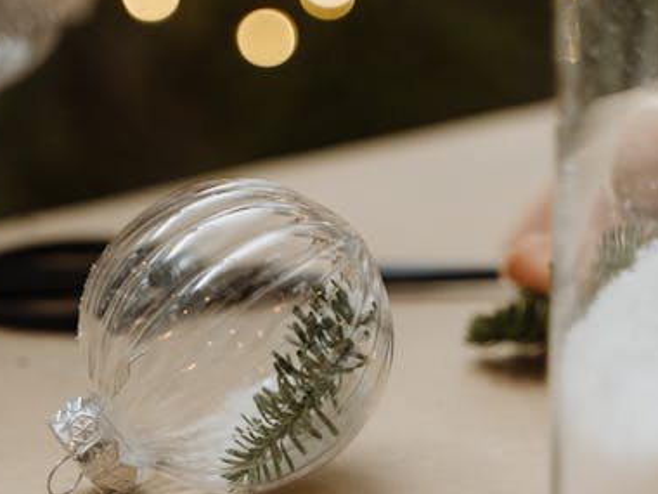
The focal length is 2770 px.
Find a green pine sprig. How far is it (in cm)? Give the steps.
Position in the image: (300, 389)
Opposite edges: (246, 486), (348, 297)
Size in the image = sqrt((348 - 246)^2 + (486 - 297)^2) = 215 px
Actual size ≈ 5.1 cm
Distance = focal length * actual size / size in the image = 2770 * 5.1 / 215 = 65.7 cm
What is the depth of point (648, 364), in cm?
57.3
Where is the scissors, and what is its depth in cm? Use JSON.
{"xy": [68, 266], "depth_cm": 83.8}
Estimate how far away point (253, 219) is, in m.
0.670
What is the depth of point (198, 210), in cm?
67.2
